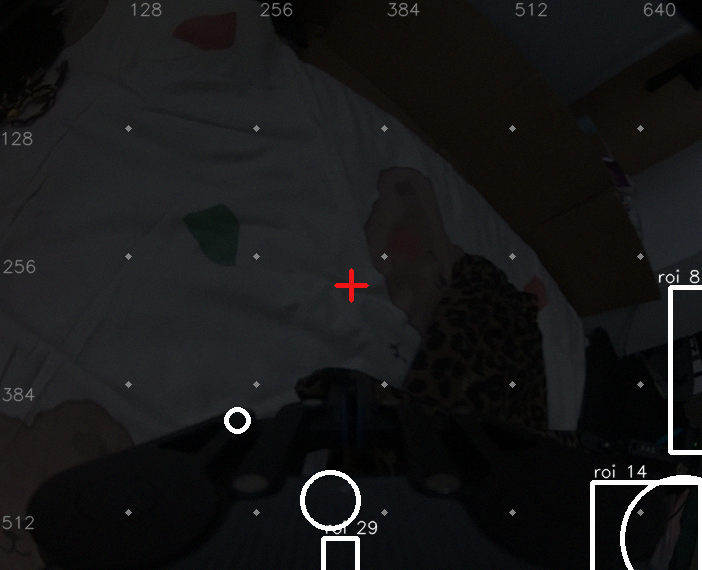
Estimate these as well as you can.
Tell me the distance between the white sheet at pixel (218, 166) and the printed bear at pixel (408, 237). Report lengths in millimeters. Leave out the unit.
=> 193
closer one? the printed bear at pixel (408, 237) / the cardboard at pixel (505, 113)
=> printed bear
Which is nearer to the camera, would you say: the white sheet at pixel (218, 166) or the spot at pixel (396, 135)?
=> white sheet at pixel (218, 166)
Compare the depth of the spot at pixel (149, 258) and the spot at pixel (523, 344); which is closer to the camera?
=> spot at pixel (149, 258)
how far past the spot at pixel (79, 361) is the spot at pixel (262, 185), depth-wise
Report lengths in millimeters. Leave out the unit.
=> 115
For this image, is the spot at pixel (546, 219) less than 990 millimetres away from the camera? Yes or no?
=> Yes
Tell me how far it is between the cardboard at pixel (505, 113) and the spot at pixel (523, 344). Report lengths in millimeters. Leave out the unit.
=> 341
